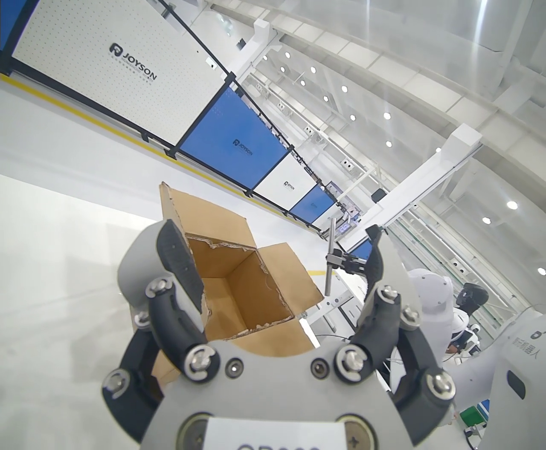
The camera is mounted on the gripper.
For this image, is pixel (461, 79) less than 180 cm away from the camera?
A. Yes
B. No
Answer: B
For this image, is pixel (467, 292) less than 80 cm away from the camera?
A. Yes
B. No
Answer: B
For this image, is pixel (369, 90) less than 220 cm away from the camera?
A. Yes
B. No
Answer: B
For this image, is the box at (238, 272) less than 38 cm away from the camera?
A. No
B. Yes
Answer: A
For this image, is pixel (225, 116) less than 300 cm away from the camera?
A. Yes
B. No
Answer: A
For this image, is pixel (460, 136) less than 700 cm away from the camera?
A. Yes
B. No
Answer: A
